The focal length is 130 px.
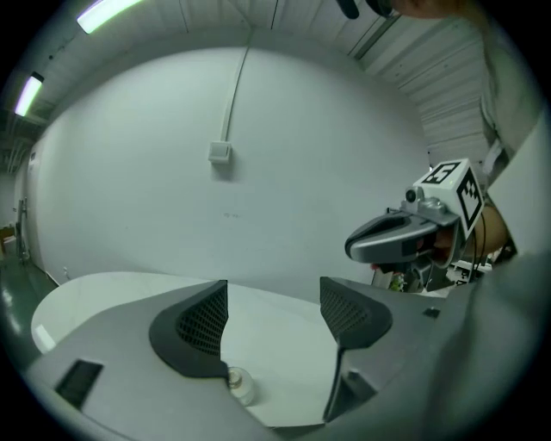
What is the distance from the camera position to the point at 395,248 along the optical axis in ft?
0.318

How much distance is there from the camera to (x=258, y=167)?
553 millimetres

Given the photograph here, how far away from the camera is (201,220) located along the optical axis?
21.07 inches

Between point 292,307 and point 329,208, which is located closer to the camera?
point 292,307

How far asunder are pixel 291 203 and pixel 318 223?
0.555 feet

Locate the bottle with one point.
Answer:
(241,384)

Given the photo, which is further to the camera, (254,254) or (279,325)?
(254,254)

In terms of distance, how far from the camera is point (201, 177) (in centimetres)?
51.7

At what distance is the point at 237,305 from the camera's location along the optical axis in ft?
1.427

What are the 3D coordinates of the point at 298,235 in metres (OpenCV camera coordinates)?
(0.106, 0.076, 0.615)

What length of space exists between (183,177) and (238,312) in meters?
0.609

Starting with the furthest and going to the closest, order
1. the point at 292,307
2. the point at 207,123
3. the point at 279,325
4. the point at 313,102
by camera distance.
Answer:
1. the point at 313,102
2. the point at 207,123
3. the point at 292,307
4. the point at 279,325

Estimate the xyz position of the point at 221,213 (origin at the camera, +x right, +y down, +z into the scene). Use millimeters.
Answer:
(-240, -29, 547)

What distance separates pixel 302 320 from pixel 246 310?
0.670 feet

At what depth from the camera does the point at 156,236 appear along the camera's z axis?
50.3cm

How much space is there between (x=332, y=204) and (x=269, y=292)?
521 millimetres

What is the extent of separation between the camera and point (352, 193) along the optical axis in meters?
0.650

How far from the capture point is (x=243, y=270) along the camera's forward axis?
1.922 feet

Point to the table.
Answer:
[276, 344]
